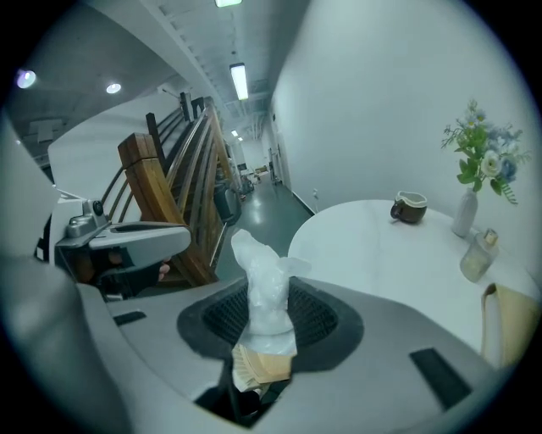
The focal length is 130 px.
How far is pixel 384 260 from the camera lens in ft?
0.673

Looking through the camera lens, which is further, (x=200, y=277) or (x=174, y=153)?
(x=174, y=153)

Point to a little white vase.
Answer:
(465, 214)

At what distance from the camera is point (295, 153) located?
1.854 metres

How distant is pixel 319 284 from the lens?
0.088 metres

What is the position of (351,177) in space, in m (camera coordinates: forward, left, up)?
(0.781, -0.544, 0.266)

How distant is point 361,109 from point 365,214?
61.3 centimetres

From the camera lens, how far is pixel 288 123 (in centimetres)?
172.5

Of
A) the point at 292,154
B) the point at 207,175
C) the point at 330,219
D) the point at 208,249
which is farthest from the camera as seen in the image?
the point at 292,154

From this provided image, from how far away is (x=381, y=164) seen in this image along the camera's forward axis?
0.510m

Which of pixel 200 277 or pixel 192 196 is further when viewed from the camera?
pixel 192 196

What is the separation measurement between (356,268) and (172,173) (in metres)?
1.113

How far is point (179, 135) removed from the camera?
9.069ft

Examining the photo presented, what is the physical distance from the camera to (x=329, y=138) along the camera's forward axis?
0.893 m

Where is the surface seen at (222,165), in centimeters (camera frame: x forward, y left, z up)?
(231.0, 98.9, 98.7)

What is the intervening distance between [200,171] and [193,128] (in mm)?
529

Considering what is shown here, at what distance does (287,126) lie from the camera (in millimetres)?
1813

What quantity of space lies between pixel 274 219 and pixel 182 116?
4.363 m
